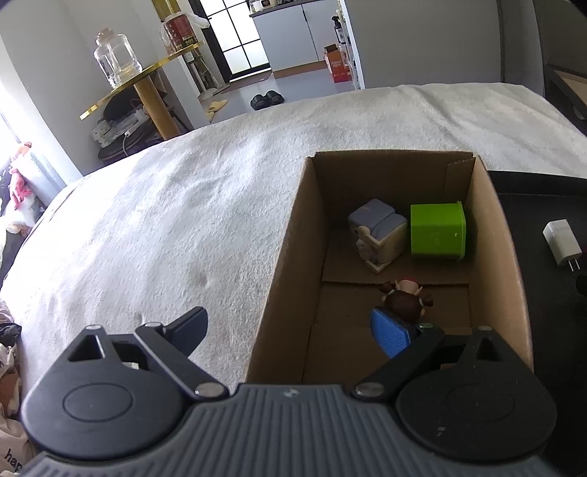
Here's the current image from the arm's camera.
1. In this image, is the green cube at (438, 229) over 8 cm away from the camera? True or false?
True.
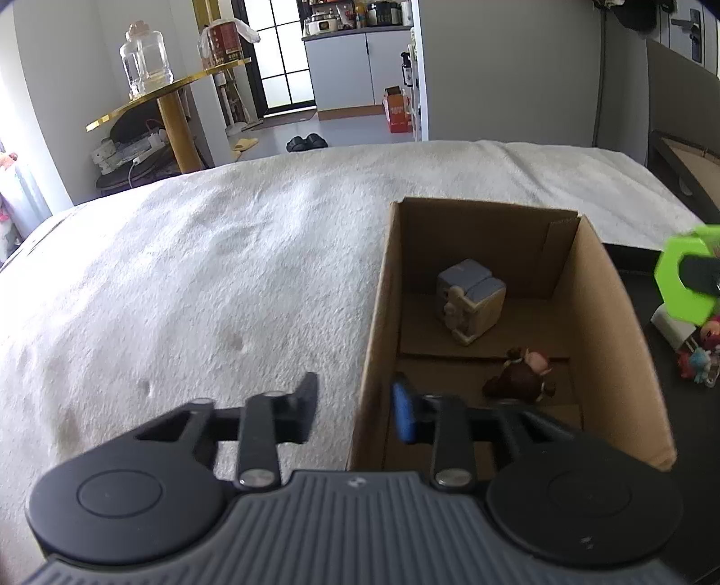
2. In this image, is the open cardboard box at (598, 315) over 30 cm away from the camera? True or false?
False.
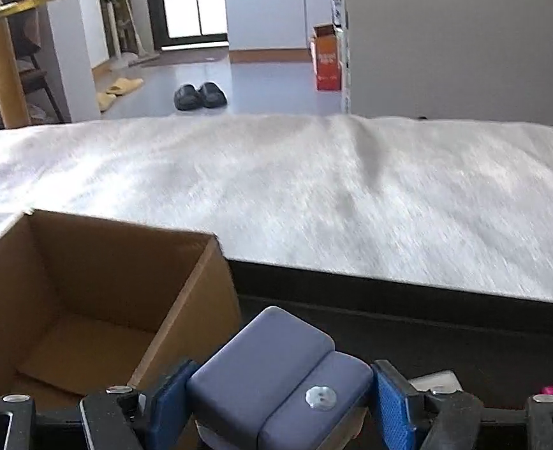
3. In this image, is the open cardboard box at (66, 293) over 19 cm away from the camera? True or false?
True.
